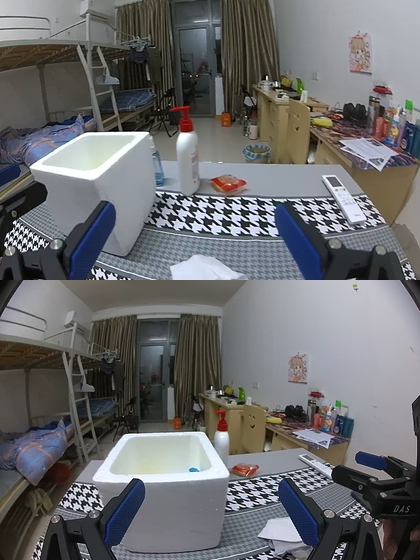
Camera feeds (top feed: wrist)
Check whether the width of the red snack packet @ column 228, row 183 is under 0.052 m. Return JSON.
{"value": false}
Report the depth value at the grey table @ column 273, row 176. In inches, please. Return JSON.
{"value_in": 19.3}
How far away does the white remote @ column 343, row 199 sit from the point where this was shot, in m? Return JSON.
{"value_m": 0.330}
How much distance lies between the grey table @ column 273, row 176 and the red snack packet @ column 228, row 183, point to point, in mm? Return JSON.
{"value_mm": 148}
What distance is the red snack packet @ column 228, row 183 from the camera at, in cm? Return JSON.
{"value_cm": 43.5}
